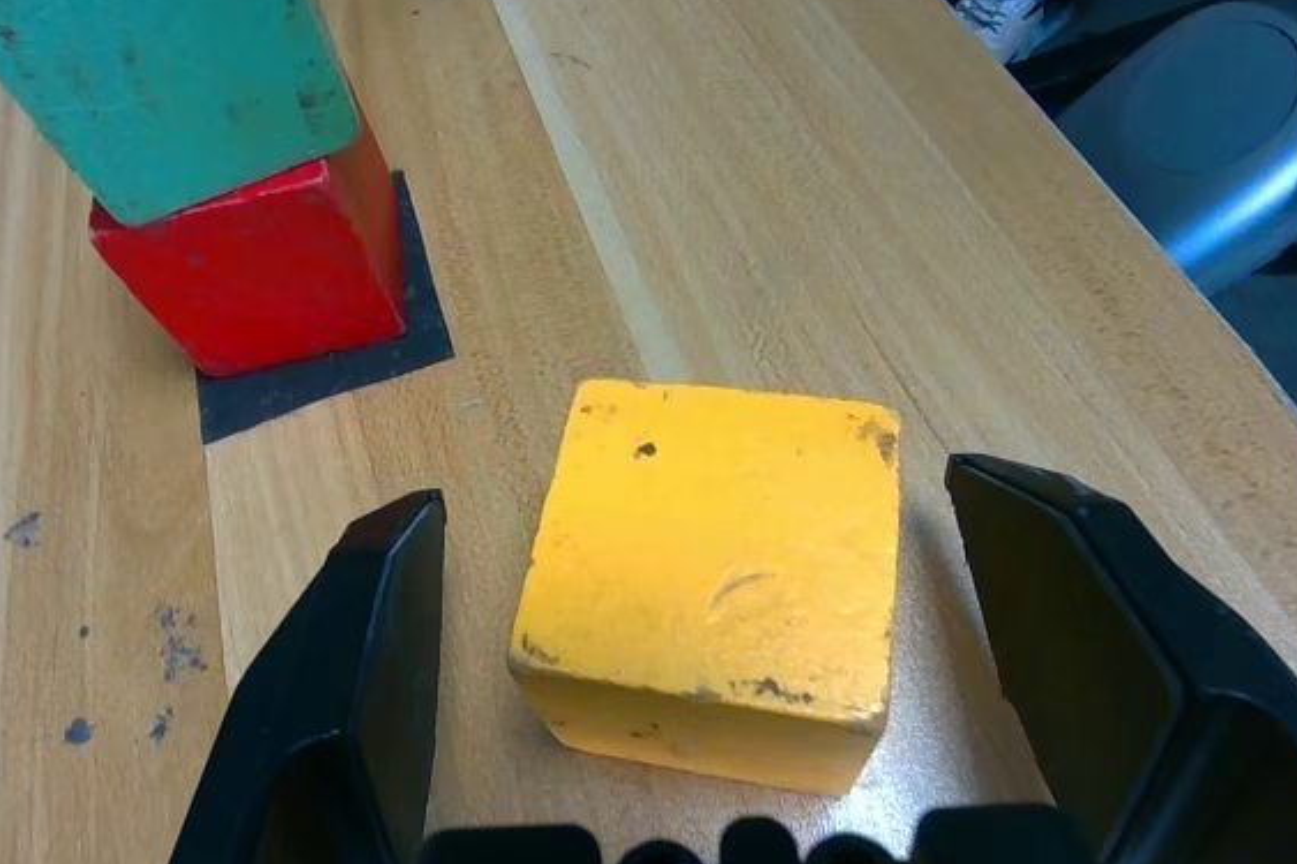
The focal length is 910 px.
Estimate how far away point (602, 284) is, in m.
0.166
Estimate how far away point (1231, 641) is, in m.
0.078
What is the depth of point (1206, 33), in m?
0.317
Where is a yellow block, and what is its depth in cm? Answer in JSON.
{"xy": [708, 579], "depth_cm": 10.2}
